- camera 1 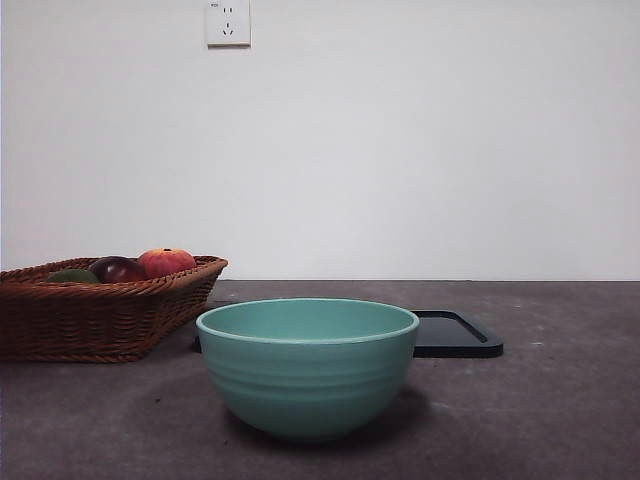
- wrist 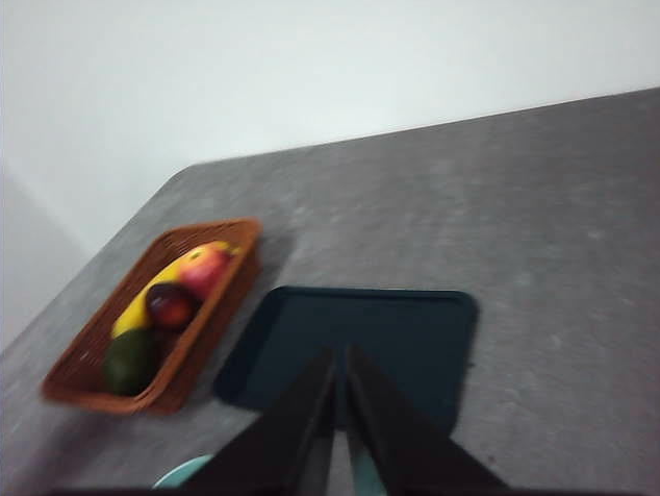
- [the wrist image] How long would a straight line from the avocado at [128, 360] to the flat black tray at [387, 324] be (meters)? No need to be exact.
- ~0.29m
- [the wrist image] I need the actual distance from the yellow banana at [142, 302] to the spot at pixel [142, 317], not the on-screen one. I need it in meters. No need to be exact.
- ~0.02m
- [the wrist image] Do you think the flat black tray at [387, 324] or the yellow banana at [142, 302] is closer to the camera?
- The flat black tray
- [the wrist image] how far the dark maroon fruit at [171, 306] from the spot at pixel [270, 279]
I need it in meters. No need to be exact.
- ~0.13m
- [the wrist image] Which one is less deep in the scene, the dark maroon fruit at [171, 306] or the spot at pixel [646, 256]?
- The spot at pixel [646, 256]
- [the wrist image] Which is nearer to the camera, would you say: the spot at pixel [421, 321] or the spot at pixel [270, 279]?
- The spot at pixel [421, 321]
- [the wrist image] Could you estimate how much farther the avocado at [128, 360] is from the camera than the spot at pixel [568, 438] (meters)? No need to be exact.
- ~0.18m
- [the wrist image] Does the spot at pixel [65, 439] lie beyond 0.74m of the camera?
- No
